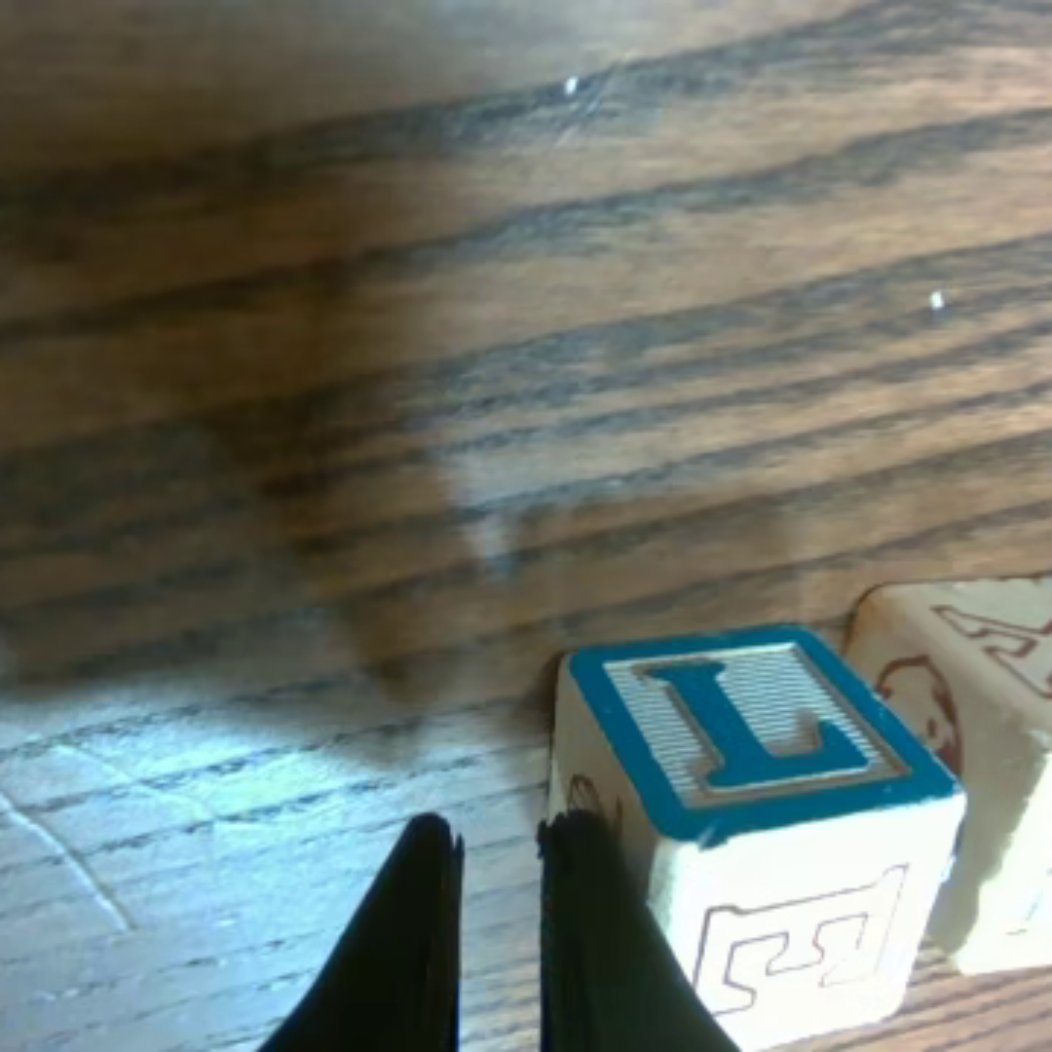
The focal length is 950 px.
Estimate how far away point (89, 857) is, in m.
0.102
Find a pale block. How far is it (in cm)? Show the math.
Pixel: (767, 787)
Opposite edges: (634, 643), (904, 988)
Size in the image = √((904 − 634)² + (988 − 643)²) = 438 px
True size ≈ 4.3 cm
Distance from the camera = focal length × true size / size in the image = 950 × 4.3 / 438 = 9.3 cm
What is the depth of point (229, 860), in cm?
10.6
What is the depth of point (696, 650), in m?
0.104
